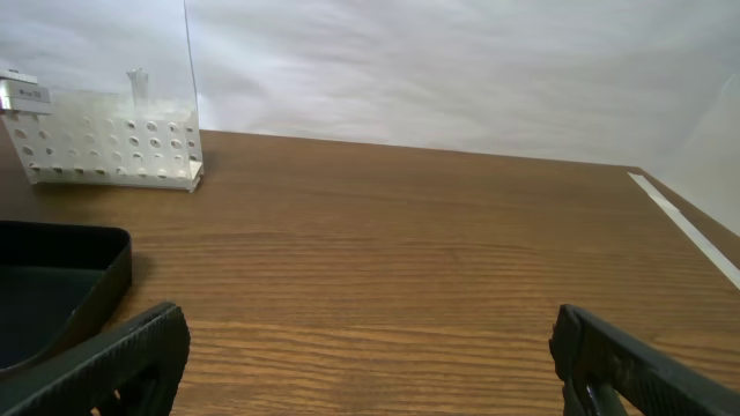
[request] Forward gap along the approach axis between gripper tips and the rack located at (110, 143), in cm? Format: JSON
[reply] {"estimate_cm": 30.0}
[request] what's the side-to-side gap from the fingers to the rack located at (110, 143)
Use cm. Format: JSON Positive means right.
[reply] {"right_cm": -30.7}
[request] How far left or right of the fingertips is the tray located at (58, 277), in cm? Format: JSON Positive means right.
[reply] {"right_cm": -27.1}
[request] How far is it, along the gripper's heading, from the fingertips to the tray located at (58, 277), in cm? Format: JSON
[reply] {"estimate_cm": 14.5}
